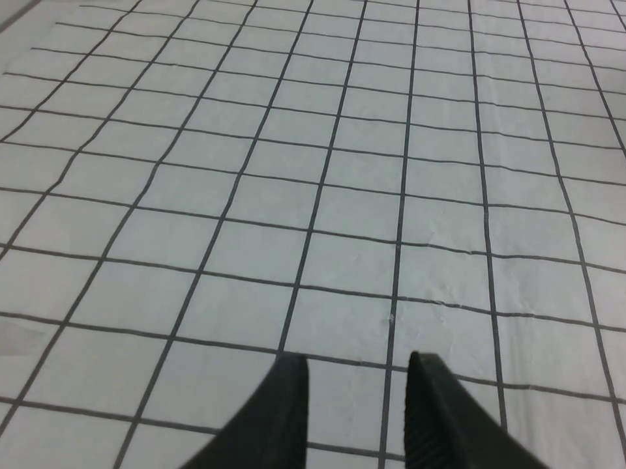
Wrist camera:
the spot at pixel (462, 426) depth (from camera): 8.5 cm
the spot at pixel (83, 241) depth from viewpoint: 29.6 cm
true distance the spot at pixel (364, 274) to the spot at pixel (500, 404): 8.8 cm
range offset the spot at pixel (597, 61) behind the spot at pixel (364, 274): 18.9 cm
